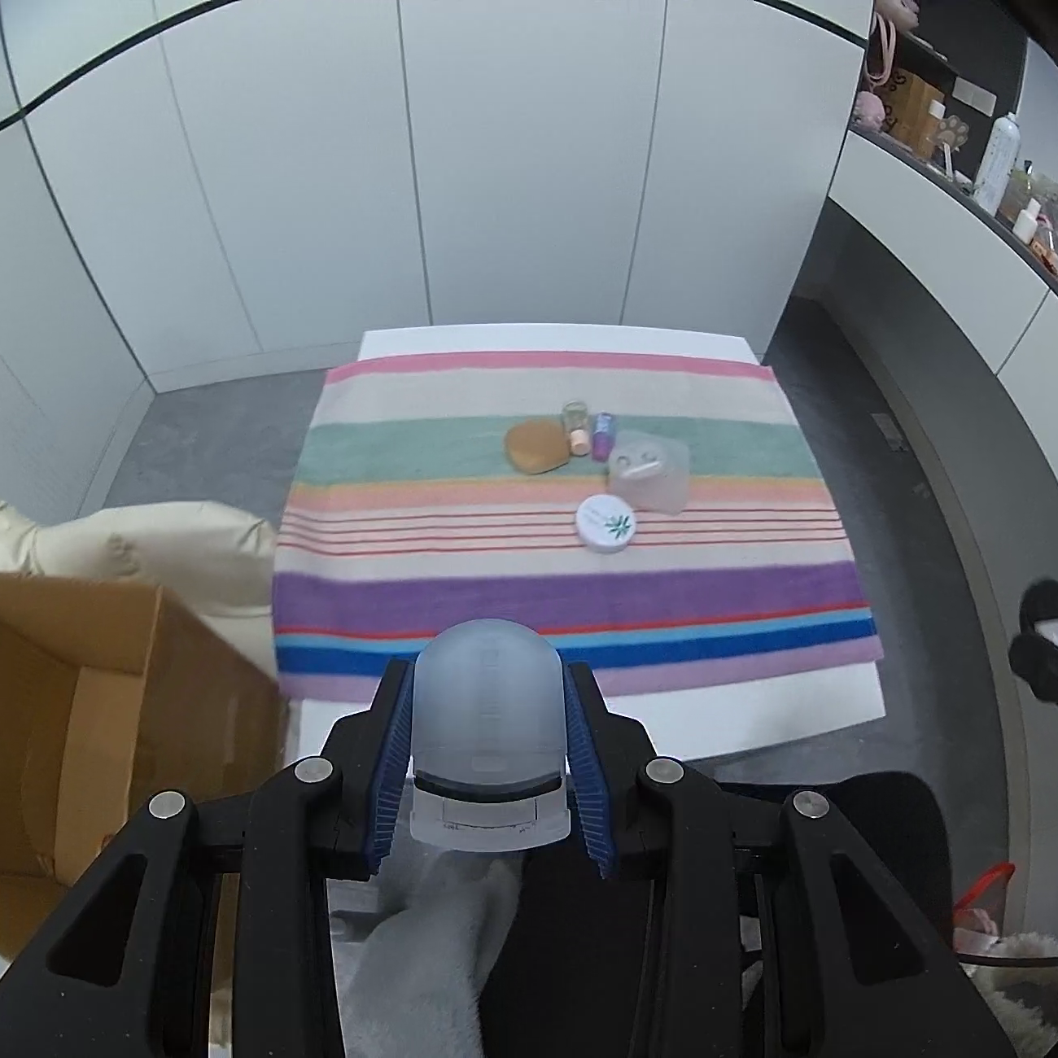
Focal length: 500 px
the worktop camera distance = 36.9 centimeters
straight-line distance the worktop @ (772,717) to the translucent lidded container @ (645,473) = 25.4 centimeters
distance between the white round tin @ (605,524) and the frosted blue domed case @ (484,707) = 35.8 centimeters
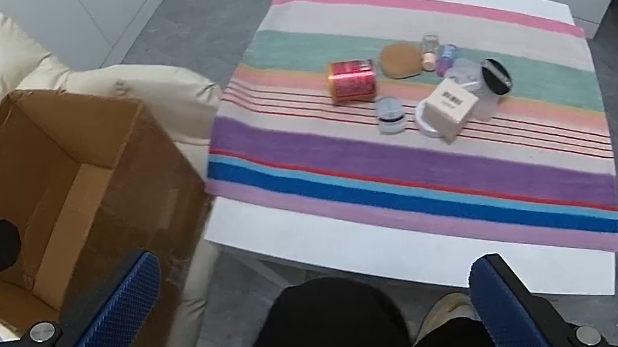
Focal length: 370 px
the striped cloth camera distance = 46.2 centimeters
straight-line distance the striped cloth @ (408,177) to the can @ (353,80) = 14.5 centimeters
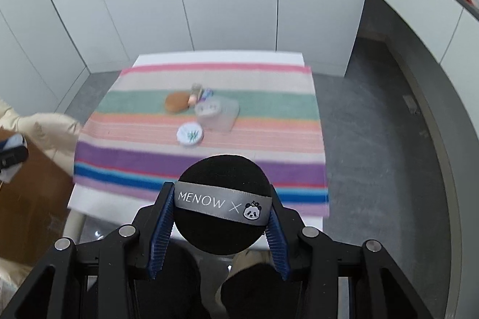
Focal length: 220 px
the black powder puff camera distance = 9.8 centimeters
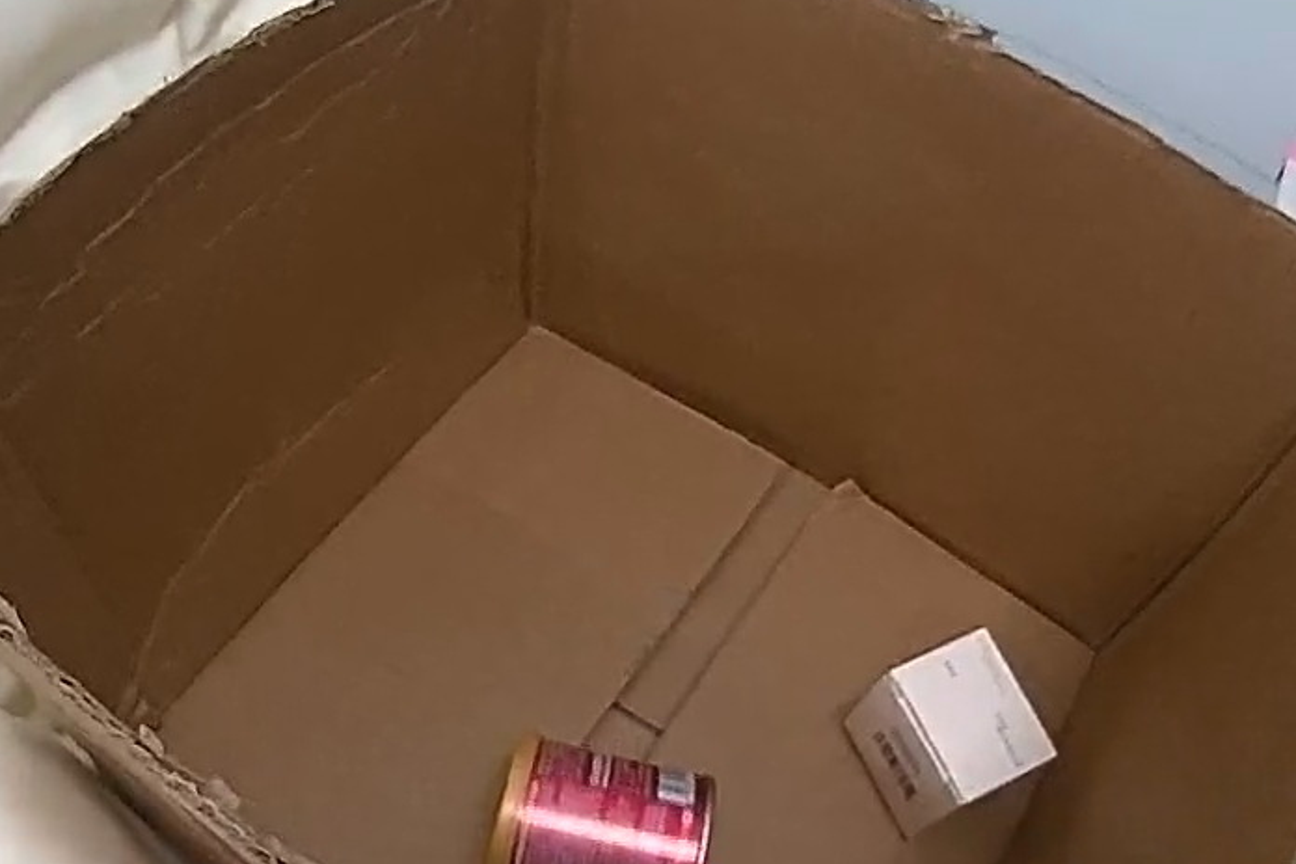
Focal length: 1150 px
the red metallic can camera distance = 33.5 centimeters
